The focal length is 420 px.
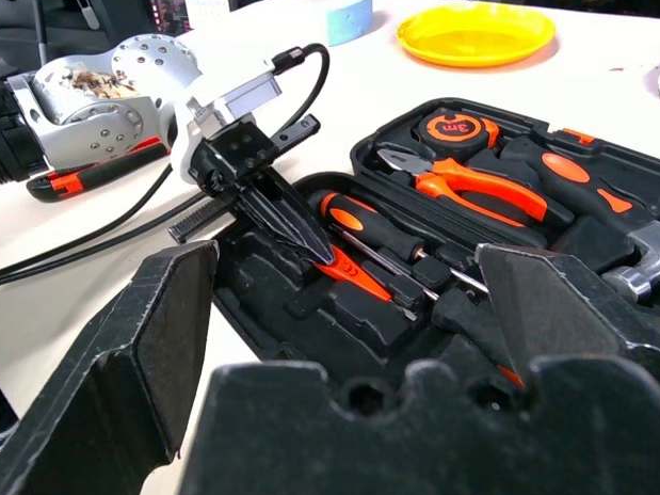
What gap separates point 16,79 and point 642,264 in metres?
0.369

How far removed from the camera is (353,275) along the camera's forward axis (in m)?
0.253

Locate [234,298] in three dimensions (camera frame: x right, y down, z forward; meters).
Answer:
(-0.058, 0.031, 0.256)

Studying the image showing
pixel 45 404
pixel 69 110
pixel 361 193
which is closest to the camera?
pixel 45 404

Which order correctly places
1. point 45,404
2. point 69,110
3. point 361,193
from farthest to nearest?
point 361,193, point 69,110, point 45,404

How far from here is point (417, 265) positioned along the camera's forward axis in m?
0.252

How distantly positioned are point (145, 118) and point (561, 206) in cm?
26.8

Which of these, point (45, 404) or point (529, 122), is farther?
point (529, 122)

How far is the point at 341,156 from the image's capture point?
1.205ft

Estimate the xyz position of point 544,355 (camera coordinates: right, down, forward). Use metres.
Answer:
(0.038, 0.019, 0.076)

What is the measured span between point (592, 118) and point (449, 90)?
135mm

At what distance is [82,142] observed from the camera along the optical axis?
0.816ft

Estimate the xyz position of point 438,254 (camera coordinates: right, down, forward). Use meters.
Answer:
(0.065, 0.004, 0.255)

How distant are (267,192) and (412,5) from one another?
21.04 inches

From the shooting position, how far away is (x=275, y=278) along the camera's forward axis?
0.264m

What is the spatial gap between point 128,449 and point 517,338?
7.3cm

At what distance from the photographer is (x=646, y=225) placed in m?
0.247

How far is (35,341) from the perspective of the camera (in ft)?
0.863

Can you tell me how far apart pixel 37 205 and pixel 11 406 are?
204mm

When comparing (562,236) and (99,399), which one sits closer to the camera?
(99,399)

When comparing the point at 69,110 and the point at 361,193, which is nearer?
the point at 69,110

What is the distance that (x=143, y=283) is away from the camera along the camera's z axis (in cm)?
6.9

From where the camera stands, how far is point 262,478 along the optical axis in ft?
0.131
